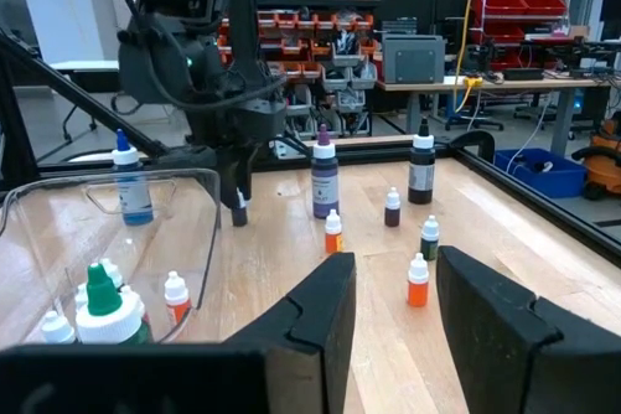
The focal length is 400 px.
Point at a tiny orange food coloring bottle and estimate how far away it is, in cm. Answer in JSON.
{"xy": [418, 273], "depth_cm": 35.2}
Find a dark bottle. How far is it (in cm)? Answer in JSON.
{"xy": [423, 153], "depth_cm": 54.7}
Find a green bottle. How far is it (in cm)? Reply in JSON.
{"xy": [109, 322], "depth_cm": 19.1}
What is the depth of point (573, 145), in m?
3.10
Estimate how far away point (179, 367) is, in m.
0.04
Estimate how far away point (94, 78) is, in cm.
289.7
